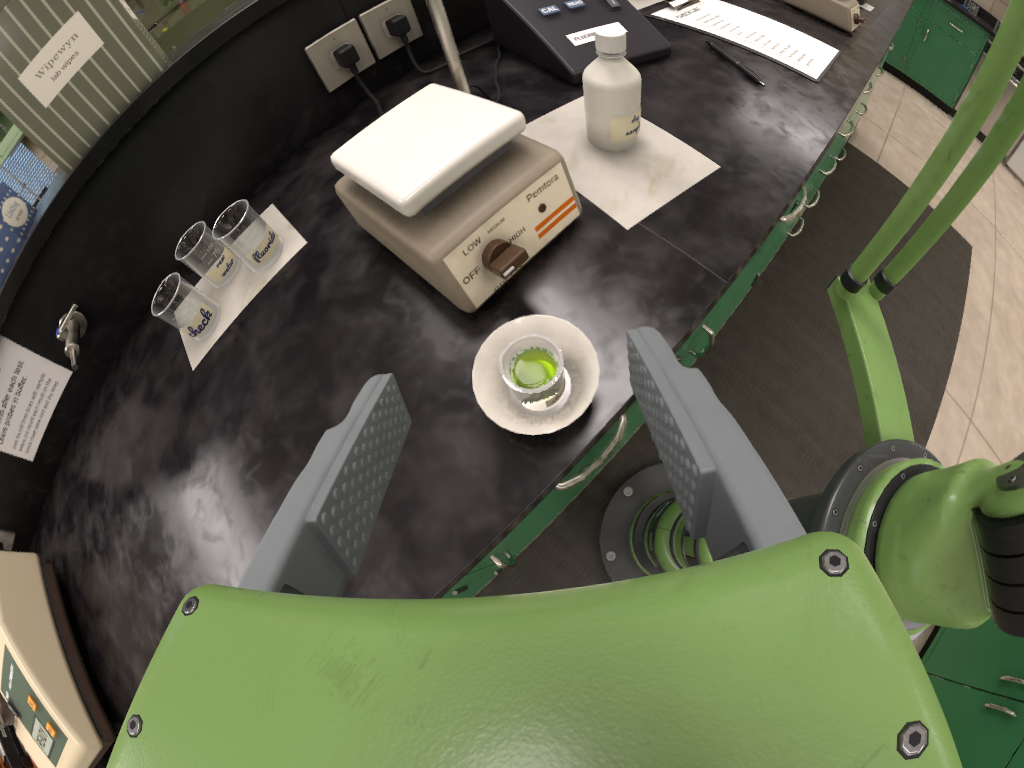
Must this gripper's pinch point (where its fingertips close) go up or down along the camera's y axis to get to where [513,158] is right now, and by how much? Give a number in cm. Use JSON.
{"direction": "up", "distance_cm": 17.1}

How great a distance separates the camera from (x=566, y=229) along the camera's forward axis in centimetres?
34.1

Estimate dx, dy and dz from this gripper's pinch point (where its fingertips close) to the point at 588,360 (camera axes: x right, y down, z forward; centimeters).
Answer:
(5.1, -1.2, 12.5)

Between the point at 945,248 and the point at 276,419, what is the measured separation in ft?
8.404

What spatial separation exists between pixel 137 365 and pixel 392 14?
611mm

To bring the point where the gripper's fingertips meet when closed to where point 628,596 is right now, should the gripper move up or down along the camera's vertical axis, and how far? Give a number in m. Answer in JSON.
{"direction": "down", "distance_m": 0.028}

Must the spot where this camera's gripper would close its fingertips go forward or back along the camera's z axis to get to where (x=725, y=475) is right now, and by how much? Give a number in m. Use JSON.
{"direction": "back", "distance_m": 0.078}

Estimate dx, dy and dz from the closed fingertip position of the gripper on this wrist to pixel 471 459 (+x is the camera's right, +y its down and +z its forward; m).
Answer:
(-0.029, 0.057, 0.143)

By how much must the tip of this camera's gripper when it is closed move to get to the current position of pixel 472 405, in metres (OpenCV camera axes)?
(-0.029, 0.020, 0.156)

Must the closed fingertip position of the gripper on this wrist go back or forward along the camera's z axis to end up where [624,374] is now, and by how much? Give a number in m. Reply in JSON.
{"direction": "forward", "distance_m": 0.143}

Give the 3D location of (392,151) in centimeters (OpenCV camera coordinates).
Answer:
(-9.0, -17.4, 26.8)

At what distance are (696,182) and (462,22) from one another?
0.498m

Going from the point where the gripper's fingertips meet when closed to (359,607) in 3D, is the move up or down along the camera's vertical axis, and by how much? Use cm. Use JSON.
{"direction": "down", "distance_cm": 3.4}

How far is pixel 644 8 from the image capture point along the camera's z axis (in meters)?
0.496

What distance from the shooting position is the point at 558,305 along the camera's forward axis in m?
0.317

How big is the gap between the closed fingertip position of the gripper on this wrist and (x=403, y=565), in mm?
199

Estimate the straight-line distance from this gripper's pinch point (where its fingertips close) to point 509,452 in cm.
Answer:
14.9

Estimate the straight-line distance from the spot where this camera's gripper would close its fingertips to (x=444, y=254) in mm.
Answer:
160

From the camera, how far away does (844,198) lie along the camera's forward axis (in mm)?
1316

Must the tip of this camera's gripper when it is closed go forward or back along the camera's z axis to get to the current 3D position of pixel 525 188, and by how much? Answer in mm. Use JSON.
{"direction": "forward", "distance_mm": 137}
